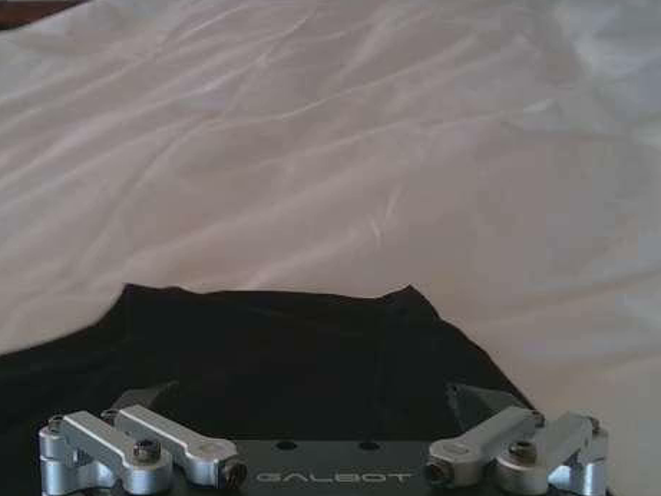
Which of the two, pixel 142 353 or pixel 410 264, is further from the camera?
pixel 410 264

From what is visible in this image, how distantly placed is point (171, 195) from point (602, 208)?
0.956 feet

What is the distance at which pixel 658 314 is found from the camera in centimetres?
30.3

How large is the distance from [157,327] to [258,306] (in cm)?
5.1

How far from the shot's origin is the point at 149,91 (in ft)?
1.937

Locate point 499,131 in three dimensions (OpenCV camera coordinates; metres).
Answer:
(0.139, -0.096, 0.479)

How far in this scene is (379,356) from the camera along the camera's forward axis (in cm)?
25.6

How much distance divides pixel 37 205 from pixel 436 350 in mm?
288

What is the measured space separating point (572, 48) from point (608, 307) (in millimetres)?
518

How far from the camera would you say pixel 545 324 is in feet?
0.967

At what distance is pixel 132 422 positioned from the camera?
0.456 feet

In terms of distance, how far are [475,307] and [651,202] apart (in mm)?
178

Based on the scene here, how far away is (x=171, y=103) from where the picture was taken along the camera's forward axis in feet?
1.800

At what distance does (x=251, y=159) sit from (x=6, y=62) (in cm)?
46.6

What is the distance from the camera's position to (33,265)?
321 mm

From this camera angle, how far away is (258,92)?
57.3 centimetres

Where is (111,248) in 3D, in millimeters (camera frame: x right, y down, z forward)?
(-134, 0, 335)

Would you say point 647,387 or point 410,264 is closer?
point 647,387

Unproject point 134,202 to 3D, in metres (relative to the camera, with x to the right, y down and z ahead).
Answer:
(-0.134, -0.031, 0.376)

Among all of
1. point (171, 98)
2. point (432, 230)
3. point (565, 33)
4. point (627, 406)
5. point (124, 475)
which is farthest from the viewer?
point (565, 33)

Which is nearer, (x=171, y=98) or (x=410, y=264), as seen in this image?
(x=410, y=264)

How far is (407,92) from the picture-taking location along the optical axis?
0.583 meters

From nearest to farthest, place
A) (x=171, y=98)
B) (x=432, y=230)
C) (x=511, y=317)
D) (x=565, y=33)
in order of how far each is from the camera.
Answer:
(x=511, y=317), (x=432, y=230), (x=171, y=98), (x=565, y=33)
